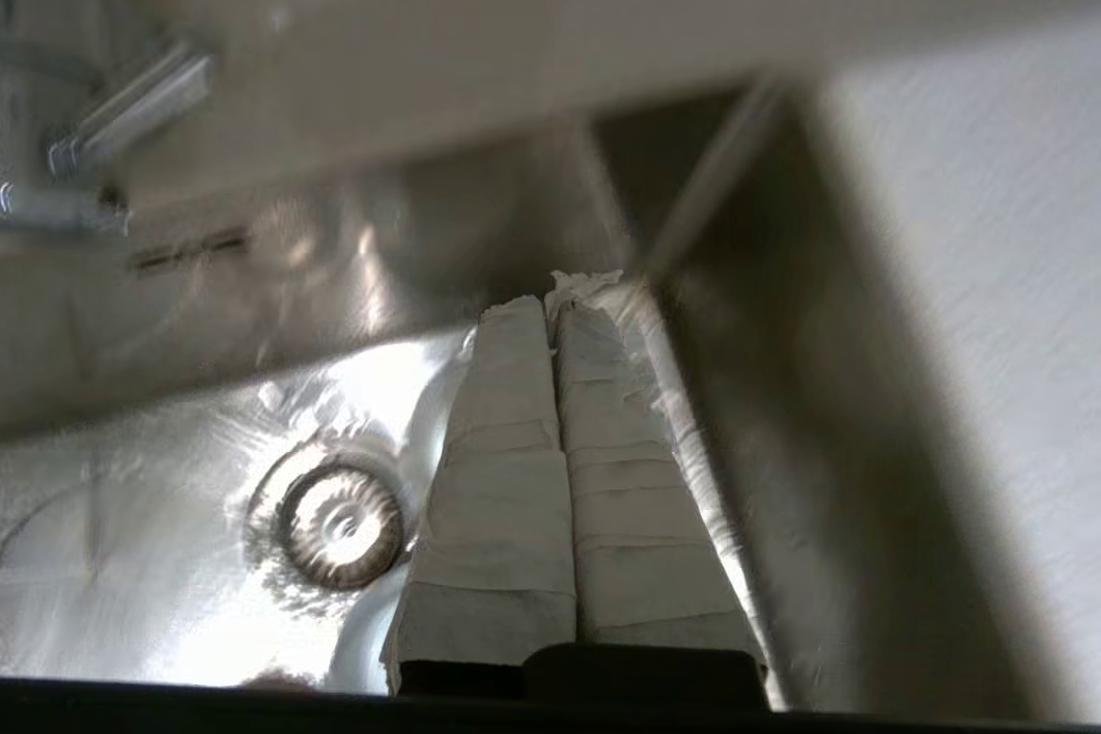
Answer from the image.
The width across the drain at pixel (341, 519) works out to 8.2 cm.
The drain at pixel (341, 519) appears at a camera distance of 42.3 cm.
